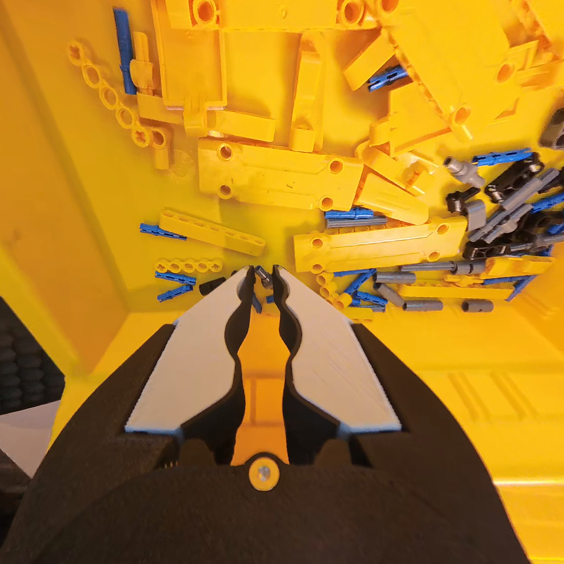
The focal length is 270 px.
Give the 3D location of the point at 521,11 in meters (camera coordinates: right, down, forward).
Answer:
(0.082, -0.093, 0.106)

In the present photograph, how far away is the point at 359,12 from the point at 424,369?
0.159 meters

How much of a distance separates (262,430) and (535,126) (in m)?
0.183

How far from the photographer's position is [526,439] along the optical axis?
0.129 meters

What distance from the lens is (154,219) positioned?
0.145 m

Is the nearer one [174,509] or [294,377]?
[174,509]

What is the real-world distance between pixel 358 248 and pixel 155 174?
0.357 ft

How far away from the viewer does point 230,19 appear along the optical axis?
95 mm

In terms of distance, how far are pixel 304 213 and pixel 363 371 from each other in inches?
3.62

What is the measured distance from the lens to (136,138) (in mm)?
114

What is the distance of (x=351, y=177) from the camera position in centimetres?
12.8

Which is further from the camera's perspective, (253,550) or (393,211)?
(393,211)

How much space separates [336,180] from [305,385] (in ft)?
0.309

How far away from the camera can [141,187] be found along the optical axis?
135 mm

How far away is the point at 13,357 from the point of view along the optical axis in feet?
0.573

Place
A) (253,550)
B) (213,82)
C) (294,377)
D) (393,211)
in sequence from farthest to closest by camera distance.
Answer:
(393,211) → (213,82) → (294,377) → (253,550)

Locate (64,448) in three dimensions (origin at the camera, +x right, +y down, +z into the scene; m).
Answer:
(-0.047, 0.036, 0.055)

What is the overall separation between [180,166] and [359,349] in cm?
11.4

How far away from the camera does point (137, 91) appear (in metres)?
0.110

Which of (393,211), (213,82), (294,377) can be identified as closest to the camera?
(294,377)

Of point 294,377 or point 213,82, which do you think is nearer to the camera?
point 294,377

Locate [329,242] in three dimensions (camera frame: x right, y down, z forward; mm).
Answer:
(24, -20, 147)

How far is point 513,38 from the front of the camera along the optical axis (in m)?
0.112
